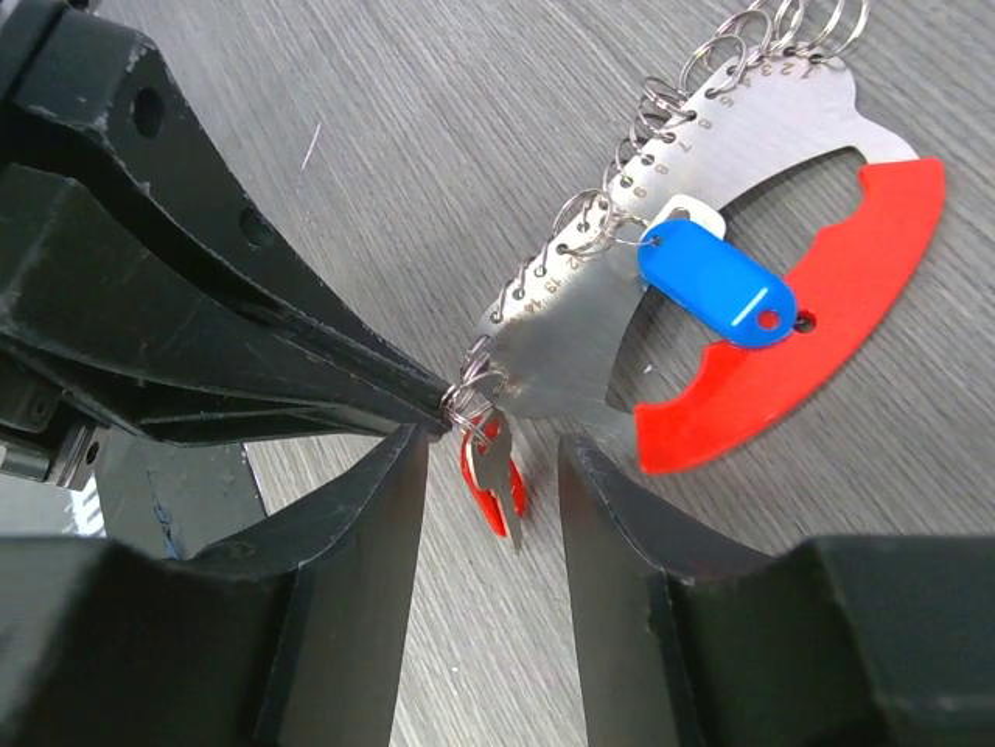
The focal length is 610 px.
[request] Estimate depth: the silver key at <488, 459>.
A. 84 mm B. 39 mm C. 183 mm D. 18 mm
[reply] C
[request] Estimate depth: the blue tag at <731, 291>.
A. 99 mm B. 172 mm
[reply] B
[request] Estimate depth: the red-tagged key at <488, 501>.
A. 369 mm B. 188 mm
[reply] B
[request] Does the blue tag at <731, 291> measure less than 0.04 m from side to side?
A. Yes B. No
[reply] A
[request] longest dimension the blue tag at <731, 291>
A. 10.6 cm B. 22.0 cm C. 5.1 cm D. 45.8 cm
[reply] C
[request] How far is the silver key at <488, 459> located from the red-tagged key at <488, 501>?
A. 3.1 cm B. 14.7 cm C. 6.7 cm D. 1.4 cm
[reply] D
